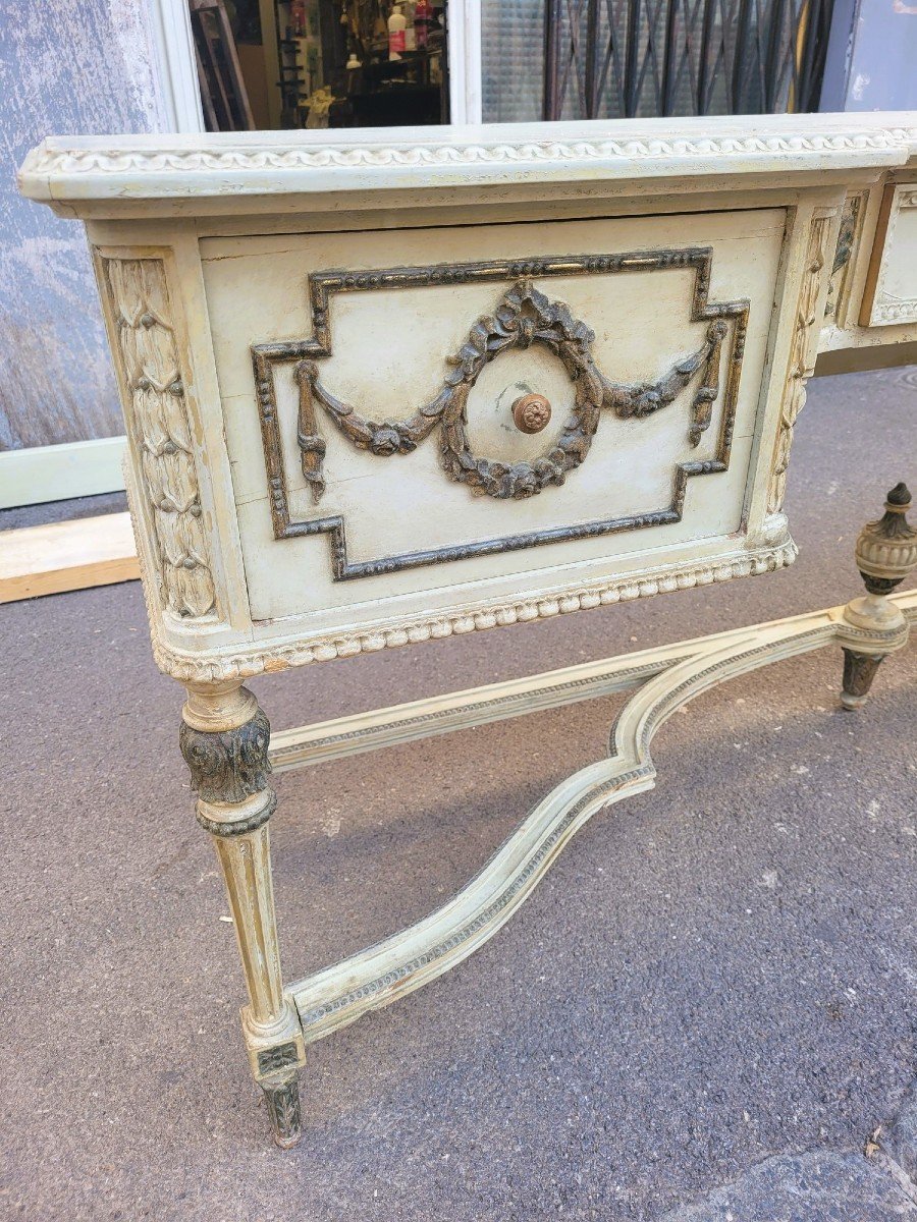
What is the true length of the carved drawer front at [489, 409], not its size in pixels (inches)? Leave out the unit. 18.9
Okay, and how long is the carved swag garland at [467, 368] (inches)? Leave out the unit. 14.8
Give me the longest visible dimension of the beaded molding trim at [464, 622]. Give it in inches. Leave out the unit. 23.8
What's the end-to-end length of the fluted tapered leg at [247, 878] (inches)? Leave out the unit. 17.8
